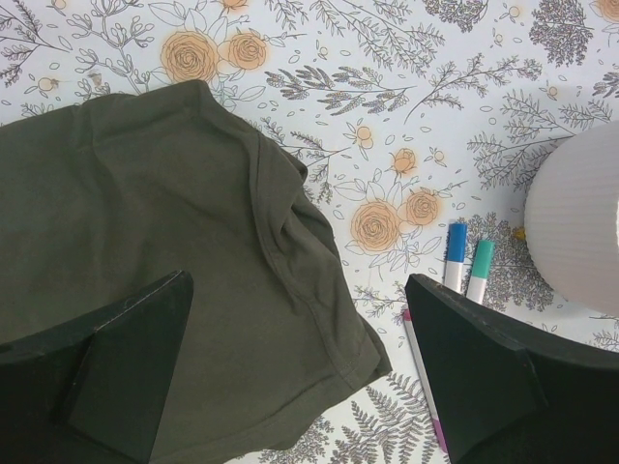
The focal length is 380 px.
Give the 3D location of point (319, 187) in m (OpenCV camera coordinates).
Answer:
(0.013, -0.036, 0.284)

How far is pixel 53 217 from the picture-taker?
0.228m

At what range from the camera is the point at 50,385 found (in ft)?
0.223

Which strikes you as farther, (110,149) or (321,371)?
(321,371)

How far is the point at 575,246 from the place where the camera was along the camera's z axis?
0.804ft

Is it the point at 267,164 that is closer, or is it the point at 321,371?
the point at 267,164

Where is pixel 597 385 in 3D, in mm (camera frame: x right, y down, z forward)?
(43, 22, 55)

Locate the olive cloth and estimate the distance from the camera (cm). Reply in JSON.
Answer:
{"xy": [145, 222], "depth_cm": 23.4}

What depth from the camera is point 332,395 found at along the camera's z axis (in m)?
0.261

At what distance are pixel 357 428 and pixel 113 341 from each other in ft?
0.847

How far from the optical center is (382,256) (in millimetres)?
294

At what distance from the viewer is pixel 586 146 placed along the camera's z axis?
0.255 metres

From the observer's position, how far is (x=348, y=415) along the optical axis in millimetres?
295

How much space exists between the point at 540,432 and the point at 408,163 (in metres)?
0.248

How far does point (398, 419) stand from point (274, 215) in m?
0.199

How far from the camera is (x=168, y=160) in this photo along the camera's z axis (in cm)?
23.8

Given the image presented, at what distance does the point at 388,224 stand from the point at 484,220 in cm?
8.2

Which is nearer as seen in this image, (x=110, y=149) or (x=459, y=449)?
(x=459, y=449)
